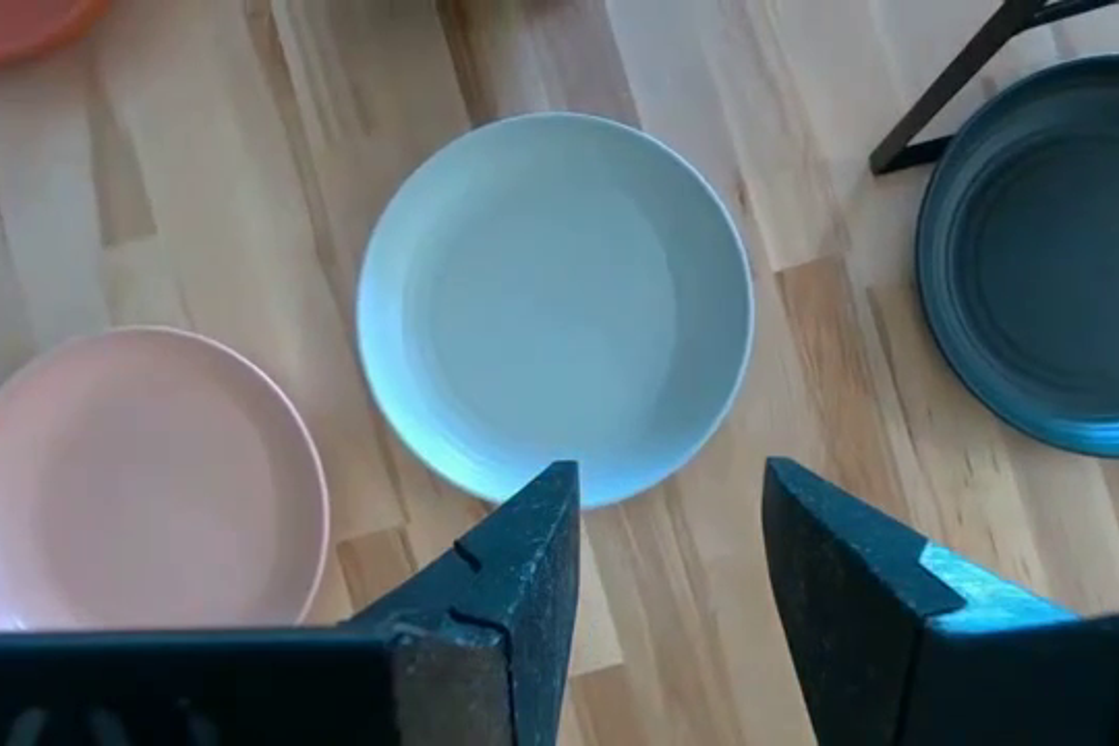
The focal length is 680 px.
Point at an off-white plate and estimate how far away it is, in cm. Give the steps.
Location: (556, 307)
Opposite edges: (357, 310), (755, 310)
Span in pixels = 755 − 357 = 398 px
Physical span ≈ 19.8 cm
Distance from the camera = focal length × physical span ÷ span in pixels = 680 × 19.8 ÷ 398 = 33.8 cm
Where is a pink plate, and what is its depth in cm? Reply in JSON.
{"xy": [135, 481], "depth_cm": 36.3}
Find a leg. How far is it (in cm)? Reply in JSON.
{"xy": [950, 85], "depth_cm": 26.4}
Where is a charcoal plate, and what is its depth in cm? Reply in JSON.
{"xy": [1095, 253], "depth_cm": 34.5}
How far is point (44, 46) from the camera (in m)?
0.349
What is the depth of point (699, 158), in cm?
35.9
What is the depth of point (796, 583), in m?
0.091
